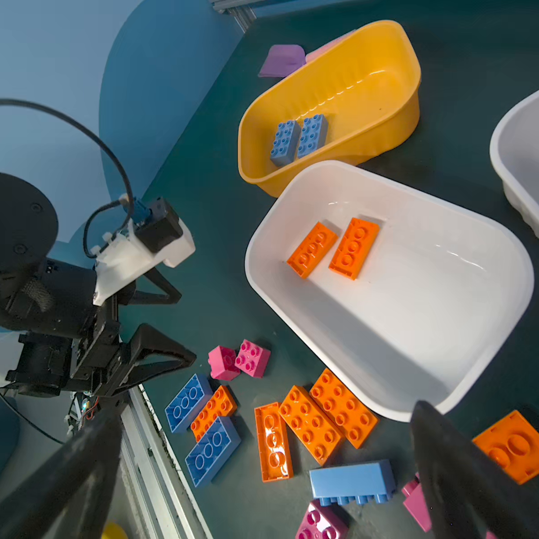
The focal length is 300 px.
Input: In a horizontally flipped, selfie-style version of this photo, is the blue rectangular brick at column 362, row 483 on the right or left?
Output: Left.
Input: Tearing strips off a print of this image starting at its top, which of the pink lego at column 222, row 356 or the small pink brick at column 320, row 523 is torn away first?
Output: The pink lego.
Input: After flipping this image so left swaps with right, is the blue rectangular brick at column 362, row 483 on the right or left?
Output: Left.
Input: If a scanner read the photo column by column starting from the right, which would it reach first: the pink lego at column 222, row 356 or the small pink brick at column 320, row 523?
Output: The small pink brick.
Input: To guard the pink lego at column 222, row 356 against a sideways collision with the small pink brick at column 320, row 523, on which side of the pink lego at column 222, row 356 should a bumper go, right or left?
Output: Right.
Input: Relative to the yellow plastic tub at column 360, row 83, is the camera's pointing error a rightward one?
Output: No.
